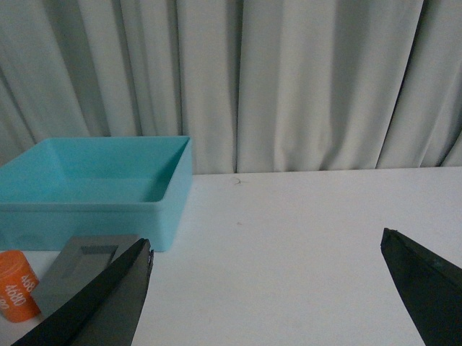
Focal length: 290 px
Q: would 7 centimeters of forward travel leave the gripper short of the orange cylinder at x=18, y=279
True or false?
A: True
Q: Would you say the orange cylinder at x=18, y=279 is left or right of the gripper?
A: left
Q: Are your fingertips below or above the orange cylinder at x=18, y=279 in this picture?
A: Above
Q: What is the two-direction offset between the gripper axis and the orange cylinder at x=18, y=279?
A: 26.2 centimeters to the left, 20.7 centimeters down
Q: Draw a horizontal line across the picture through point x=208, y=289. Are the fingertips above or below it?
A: Above
